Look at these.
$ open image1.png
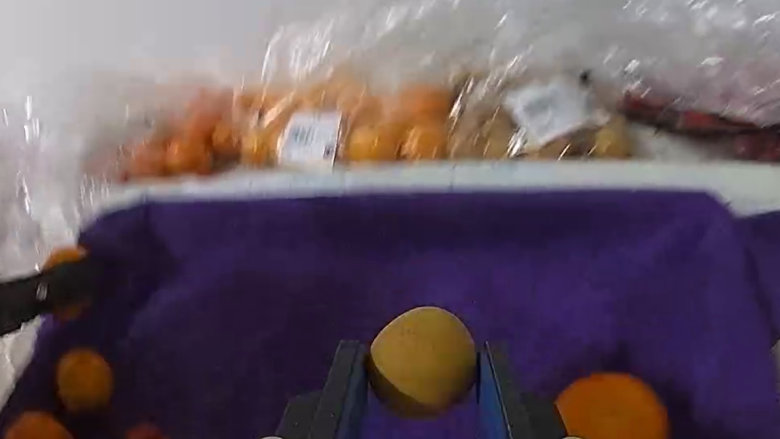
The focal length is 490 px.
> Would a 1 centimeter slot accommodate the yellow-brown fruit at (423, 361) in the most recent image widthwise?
nope
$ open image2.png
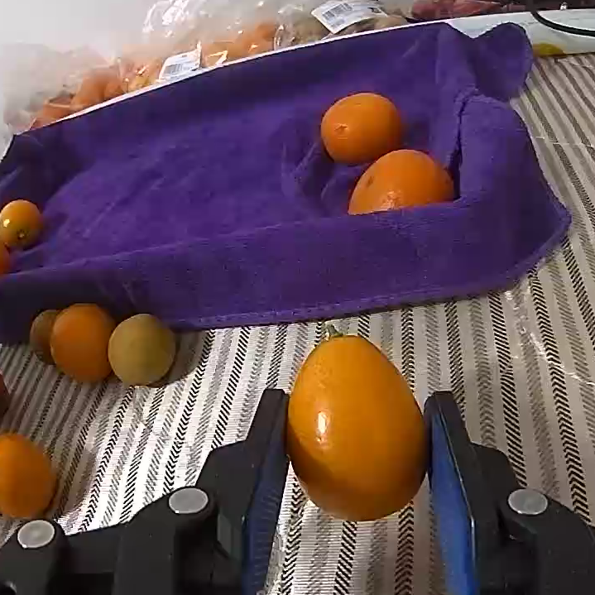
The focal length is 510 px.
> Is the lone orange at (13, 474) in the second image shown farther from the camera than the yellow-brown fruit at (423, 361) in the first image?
yep
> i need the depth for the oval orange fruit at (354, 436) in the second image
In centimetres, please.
10 centimeters
